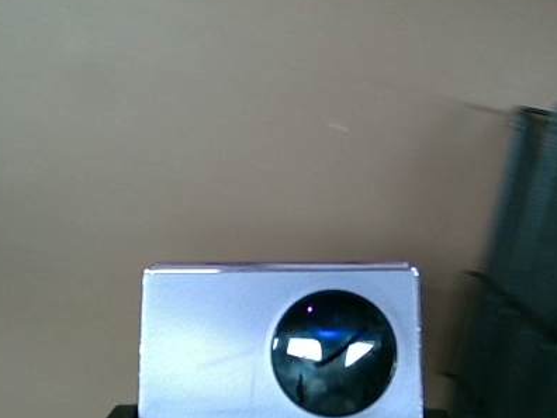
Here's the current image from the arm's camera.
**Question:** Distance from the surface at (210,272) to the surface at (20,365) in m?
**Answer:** 0.349 m.

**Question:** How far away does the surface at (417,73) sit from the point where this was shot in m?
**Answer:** 0.407 m.

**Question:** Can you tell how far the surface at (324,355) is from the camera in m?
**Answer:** 0.141 m.

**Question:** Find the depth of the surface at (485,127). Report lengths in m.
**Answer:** 0.414 m.

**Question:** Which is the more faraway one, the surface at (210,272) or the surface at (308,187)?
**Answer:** The surface at (308,187).

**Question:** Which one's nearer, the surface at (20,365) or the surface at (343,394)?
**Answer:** The surface at (343,394).

